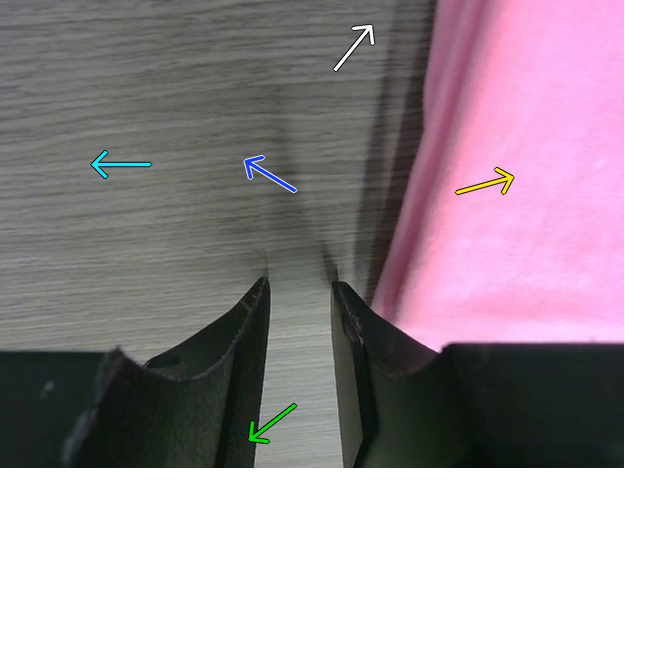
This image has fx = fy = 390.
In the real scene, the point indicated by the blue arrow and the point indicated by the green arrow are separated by 3.2 in, point to point.
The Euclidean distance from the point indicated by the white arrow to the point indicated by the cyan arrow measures 3.7 in.
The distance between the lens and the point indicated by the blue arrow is 5.0 in.
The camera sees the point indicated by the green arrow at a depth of 3.6 in.
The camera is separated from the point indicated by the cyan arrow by 4.9 in.
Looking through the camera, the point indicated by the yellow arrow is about 5.4 in away.
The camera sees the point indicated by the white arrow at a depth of 4.3 in.
